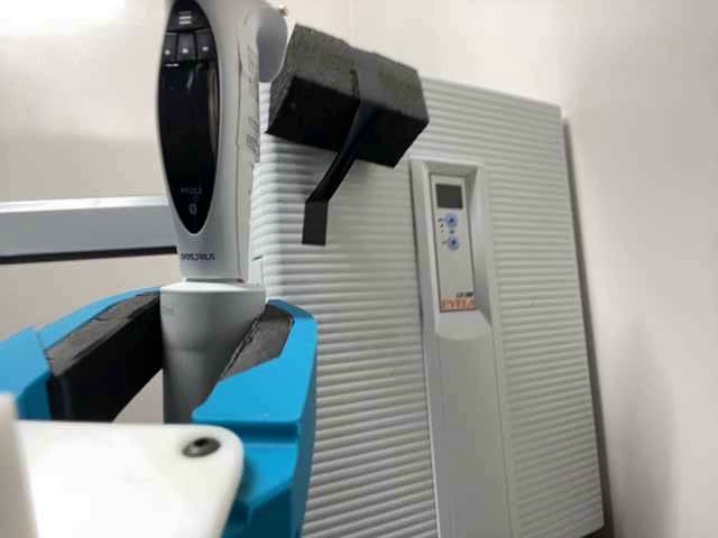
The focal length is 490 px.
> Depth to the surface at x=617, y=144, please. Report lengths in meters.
The depth is 0.457 m.
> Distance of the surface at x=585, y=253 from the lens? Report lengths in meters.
Roughly 0.488 m.
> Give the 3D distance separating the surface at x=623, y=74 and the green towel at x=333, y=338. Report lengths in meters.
I can't spot any green towel.
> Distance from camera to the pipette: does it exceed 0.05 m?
Yes.
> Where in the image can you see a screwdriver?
I can't find the screwdriver in this picture.
